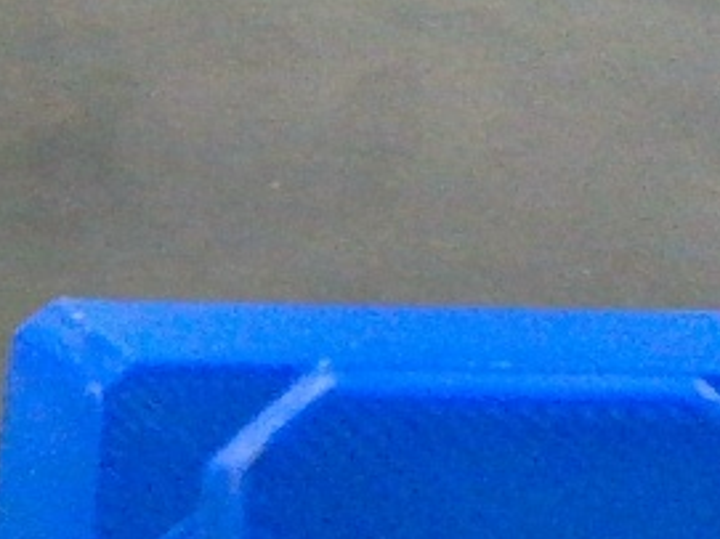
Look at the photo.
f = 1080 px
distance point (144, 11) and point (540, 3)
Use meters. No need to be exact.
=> Approx. 0.37 meters.
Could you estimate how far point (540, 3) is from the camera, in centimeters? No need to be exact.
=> Approx. 103 centimeters.
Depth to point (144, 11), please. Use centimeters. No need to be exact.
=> Approx. 90 centimeters.
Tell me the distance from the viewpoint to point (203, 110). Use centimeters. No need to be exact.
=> Approx. 73 centimeters.
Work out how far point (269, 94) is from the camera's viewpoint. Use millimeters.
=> Approx. 771 millimeters.
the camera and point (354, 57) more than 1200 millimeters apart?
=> Nope.
